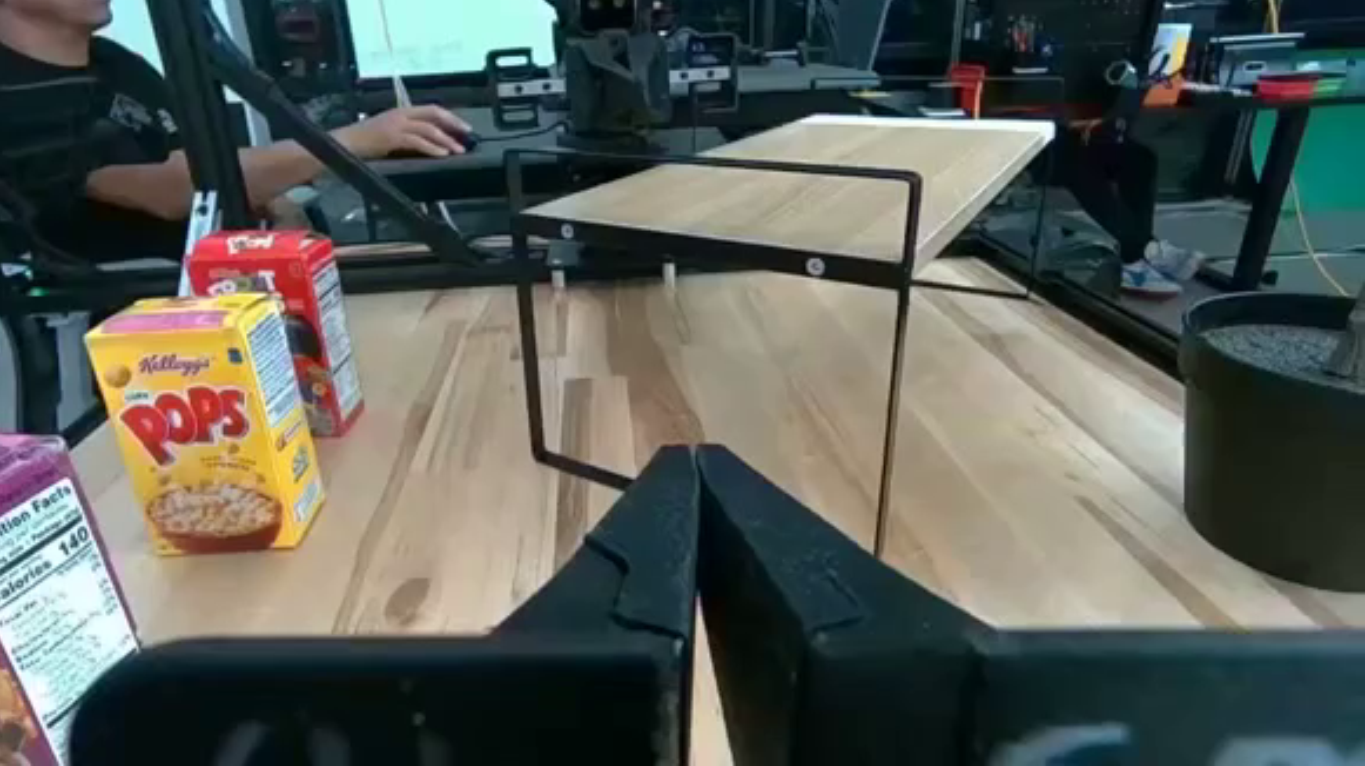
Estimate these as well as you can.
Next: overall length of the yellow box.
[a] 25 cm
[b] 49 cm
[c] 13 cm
[c] 13 cm
